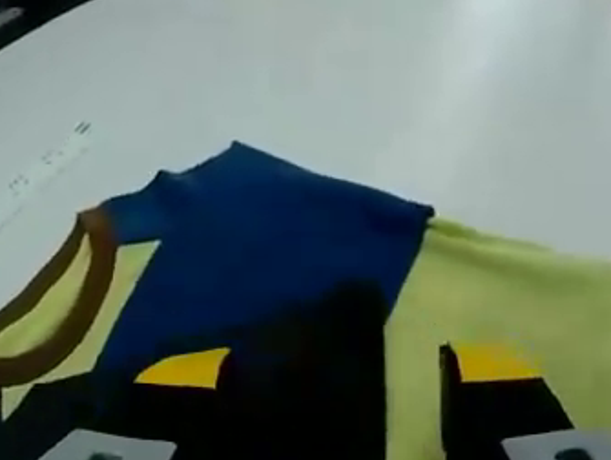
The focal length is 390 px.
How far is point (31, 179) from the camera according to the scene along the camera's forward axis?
27.3 centimetres

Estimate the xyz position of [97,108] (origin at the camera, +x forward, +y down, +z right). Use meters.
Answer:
(0.340, -0.115, -0.214)

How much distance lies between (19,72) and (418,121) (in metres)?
0.605

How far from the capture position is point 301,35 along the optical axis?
413mm

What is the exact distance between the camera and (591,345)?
152mm

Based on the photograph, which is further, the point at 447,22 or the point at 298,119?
the point at 447,22

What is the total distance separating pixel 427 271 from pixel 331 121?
0.149 metres

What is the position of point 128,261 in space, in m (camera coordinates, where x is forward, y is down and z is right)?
(0.209, 0.021, -0.103)

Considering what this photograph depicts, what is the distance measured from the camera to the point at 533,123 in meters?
0.276

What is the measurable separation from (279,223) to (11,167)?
11.08 inches

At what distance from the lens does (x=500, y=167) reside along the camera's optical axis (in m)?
0.245

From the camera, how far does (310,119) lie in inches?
11.58

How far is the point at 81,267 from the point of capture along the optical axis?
208mm

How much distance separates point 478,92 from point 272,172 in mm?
208

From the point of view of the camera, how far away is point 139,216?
0.759 ft

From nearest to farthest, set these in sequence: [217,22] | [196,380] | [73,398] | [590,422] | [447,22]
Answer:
[196,380]
[590,422]
[73,398]
[447,22]
[217,22]

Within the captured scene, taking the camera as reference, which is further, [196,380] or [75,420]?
[75,420]

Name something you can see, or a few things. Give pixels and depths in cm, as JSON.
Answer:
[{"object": "yellow sheet", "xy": [568, 362], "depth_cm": 15.0}, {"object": "shirt", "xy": [267, 243], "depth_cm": 21.1}]
